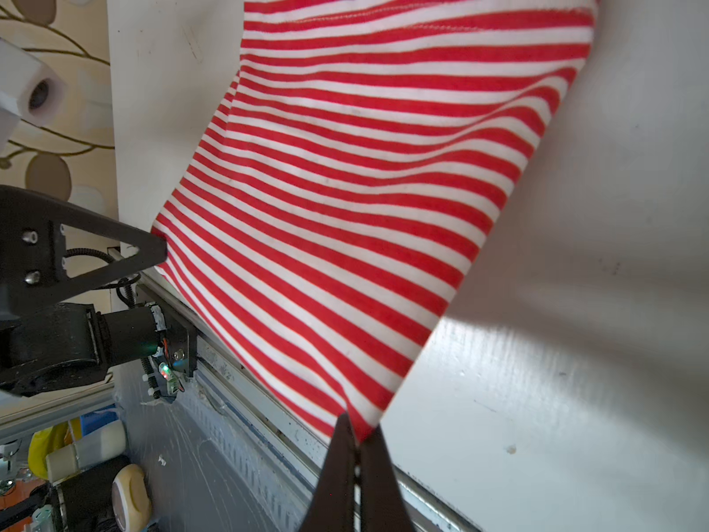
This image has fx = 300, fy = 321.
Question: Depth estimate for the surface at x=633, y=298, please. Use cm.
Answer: 10.7 centimeters

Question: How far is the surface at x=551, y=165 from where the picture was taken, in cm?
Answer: 11.7 centimeters

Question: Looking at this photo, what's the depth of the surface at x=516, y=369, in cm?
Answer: 13.6 centimeters

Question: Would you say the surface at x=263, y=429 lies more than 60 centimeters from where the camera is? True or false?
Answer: False

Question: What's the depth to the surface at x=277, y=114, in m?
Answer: 0.190 meters

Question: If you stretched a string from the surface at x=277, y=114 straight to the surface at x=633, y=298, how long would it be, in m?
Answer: 0.201 meters

